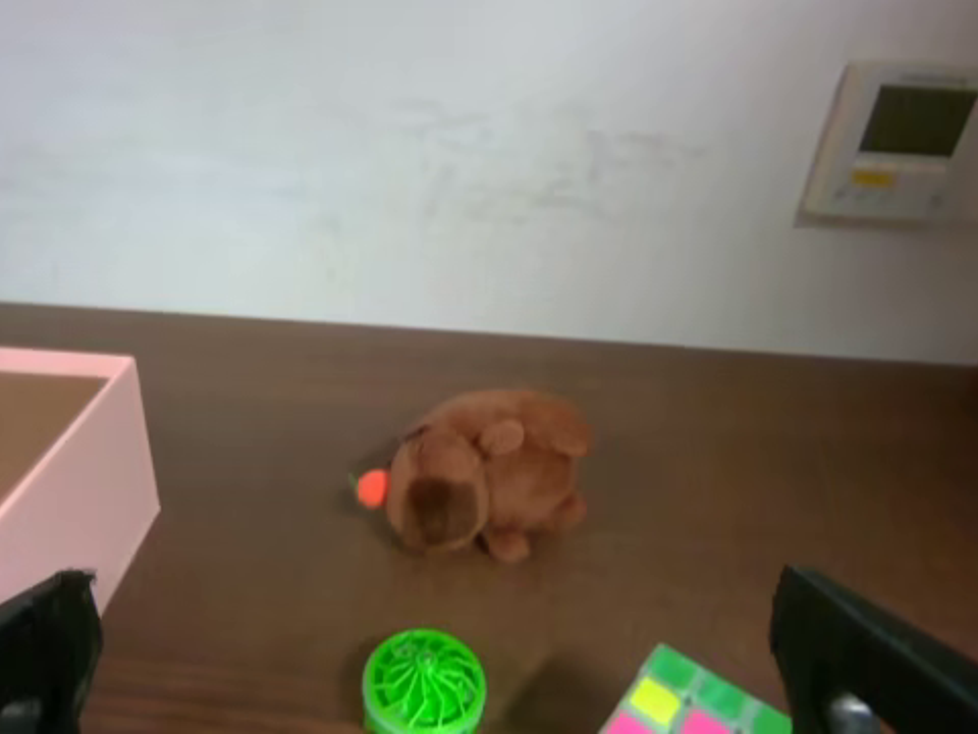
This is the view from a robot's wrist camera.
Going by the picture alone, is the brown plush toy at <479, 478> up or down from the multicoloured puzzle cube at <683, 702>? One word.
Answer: Up
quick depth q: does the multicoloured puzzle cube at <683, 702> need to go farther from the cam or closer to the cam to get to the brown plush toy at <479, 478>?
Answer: Farther
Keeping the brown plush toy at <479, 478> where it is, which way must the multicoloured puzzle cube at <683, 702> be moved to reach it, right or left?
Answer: Left
